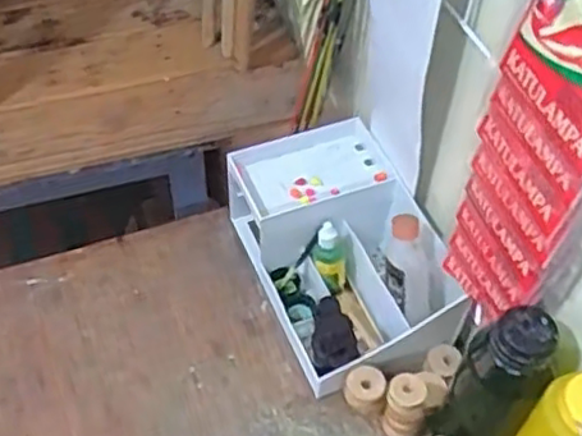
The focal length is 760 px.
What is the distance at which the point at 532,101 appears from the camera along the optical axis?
18.81 inches

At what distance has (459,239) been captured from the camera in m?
0.633

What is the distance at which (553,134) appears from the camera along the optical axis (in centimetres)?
46.6

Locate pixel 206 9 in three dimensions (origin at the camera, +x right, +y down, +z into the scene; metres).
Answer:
(-0.096, -0.235, 0.867)

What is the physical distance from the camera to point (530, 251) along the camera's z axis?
0.530m

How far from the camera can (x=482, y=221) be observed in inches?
23.21

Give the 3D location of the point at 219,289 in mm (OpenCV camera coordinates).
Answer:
(-72, 72, 757)

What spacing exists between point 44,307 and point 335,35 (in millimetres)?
392

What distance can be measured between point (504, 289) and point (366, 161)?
0.761 feet

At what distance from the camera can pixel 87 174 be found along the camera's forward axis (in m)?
0.783

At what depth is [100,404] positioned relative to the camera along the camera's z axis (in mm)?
681

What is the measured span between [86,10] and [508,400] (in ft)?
2.126

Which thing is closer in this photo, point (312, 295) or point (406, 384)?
point (406, 384)

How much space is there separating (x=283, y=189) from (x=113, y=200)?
0.778m

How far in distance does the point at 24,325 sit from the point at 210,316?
18.3cm

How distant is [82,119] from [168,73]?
0.367ft

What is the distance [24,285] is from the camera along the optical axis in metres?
0.758

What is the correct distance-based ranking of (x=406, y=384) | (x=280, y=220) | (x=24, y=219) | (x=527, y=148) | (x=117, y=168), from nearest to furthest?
(x=527, y=148) < (x=406, y=384) < (x=280, y=220) < (x=117, y=168) < (x=24, y=219)

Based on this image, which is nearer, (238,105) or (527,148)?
(527,148)

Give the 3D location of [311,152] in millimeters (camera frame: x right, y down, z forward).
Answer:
(20, -65, 770)

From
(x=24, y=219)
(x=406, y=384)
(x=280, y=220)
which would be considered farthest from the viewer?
(x=24, y=219)

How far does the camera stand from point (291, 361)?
0.719 m

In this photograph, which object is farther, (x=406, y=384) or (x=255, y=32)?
(x=255, y=32)
